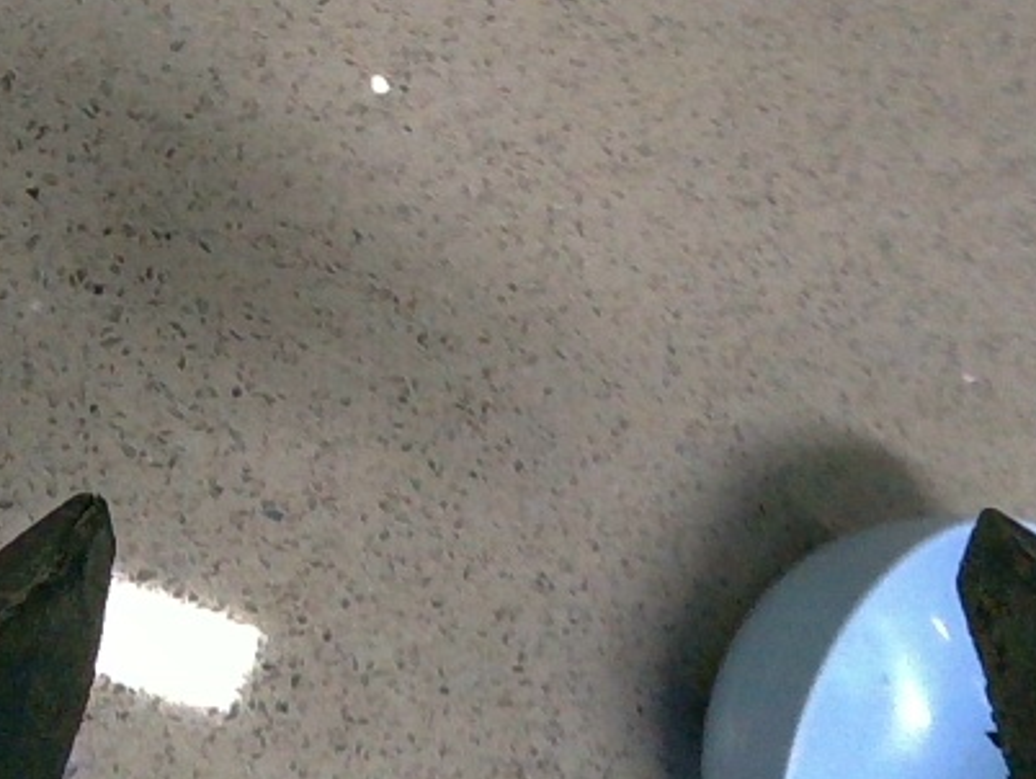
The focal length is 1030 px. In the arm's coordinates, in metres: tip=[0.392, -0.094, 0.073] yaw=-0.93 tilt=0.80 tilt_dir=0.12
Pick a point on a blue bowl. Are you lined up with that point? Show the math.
Blue bowl: pixel (874, 775)
Spot straight below the gripper: (189, 515)
Gap right in the picture ≈ 0.203 m
Gap up in the picture ≈ -0.072 m
Picture right, in the arm's axes = (cos(yaw), sin(yaw)) = (cos(-0.93), sin(-0.93)) = (0.598, -0.802)
Picture up, in the arm's axes = (-sin(yaw), cos(yaw)) = (0.802, 0.598)
Move = gap right × picture right + gap up × picture up = 0.203 × (0.598, -0.802) + (-0.072) × (0.802, 0.598) = (0.064, -0.206) m
Goal = tip + move = (0.392, -0.094) + (0.064, -0.206) = (0.456, -0.300) m
Length of the move = √(0.064² + (-0.206)²) = 0.216 m
Lined up (within 0.02 m)? 0.216 ≥ 0.02, so no
